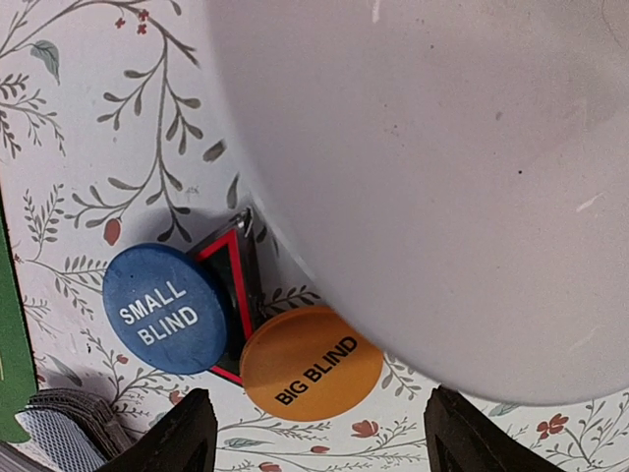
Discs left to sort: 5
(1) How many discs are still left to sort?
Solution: 5 discs
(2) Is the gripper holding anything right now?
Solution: No, the gripper doesn't appear to be holding anything.
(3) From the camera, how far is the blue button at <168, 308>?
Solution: 9.7 centimetres
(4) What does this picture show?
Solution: A blue disc marked "SMALL BLIND" and an orange disc marked "BIG BLIND" lie by a red and black item on a floral surface, with a large pale rounded object above them and dark gripper tips at the bottom edge.
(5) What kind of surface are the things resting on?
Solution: They are on a white surface with a pattern of leafy vines and small red flowers.
